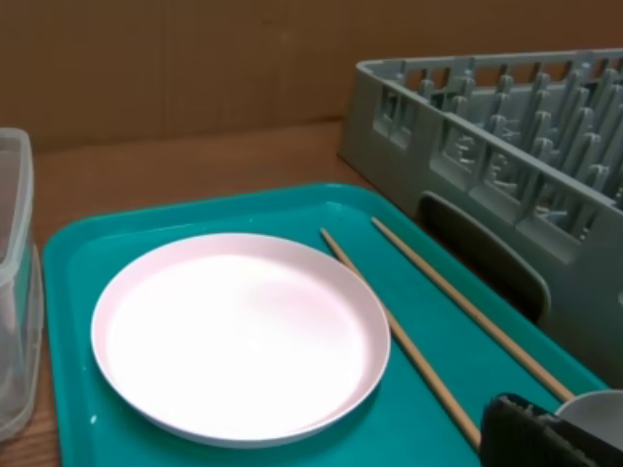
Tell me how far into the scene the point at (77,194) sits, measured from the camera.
about 19 in

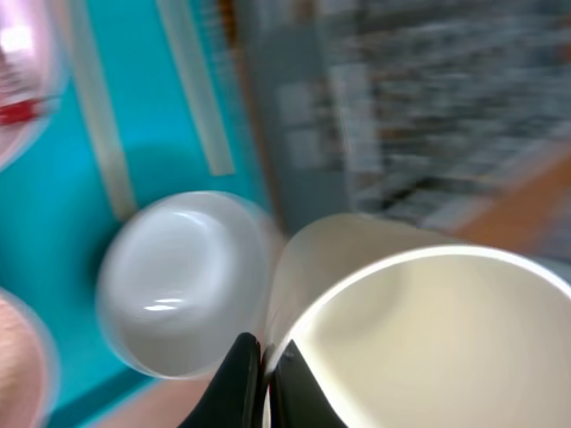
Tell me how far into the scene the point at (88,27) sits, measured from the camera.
about 9 in

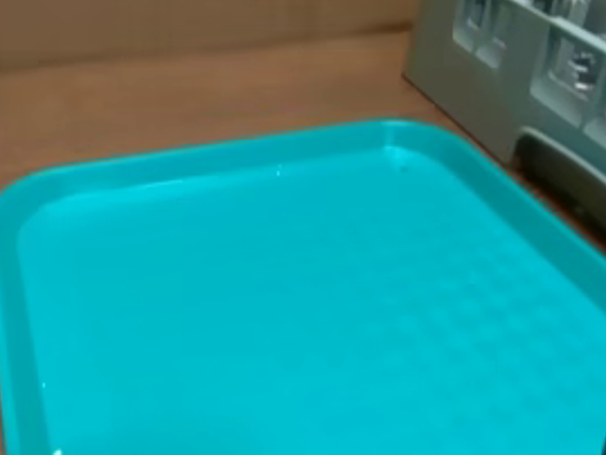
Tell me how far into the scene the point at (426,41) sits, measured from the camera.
about 22 in

